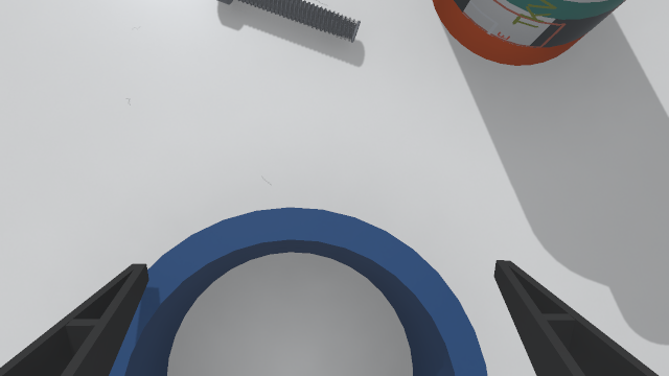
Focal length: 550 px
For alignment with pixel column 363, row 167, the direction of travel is right.
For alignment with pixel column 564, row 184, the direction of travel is right.
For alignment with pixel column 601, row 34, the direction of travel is right.
